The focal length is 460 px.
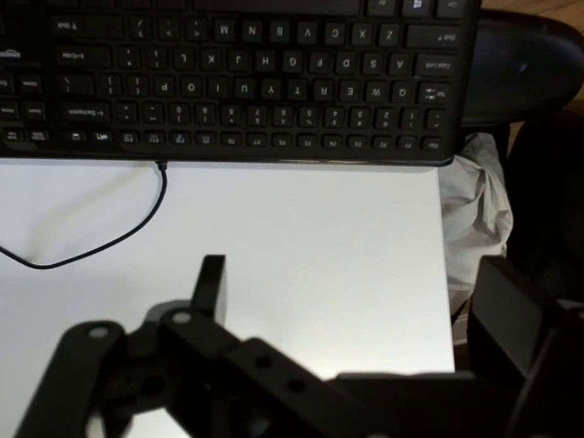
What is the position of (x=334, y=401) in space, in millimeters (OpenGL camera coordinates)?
(7, -31, -78)

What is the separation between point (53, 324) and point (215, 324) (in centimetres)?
38.1

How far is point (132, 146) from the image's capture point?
1.120ft

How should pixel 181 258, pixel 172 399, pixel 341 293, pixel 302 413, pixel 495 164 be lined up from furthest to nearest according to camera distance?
1. pixel 495 164
2. pixel 341 293
3. pixel 181 258
4. pixel 172 399
5. pixel 302 413

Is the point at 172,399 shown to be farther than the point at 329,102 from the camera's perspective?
No

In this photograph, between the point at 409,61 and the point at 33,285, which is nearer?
the point at 409,61

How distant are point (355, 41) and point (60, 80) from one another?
207mm

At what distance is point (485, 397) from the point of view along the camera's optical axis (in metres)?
0.093

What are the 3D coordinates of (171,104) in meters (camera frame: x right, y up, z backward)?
(-0.087, 0.083, -0.330)

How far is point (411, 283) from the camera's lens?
0.438 m

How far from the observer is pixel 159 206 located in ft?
1.205

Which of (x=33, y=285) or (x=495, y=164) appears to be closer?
(x=33, y=285)

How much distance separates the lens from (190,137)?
34.3cm

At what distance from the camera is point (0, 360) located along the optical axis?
17.18 inches

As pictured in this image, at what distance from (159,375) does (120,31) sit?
271mm

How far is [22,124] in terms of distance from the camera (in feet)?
1.076

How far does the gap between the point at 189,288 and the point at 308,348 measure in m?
0.134

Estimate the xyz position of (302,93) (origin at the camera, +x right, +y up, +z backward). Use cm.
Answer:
(0.7, 9.1, -33.5)

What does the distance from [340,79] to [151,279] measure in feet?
0.773

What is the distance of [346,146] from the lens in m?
0.356

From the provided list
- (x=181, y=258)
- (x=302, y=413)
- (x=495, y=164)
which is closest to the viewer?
(x=302, y=413)

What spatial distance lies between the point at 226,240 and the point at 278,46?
16.5 cm

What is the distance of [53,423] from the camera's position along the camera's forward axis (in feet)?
0.258
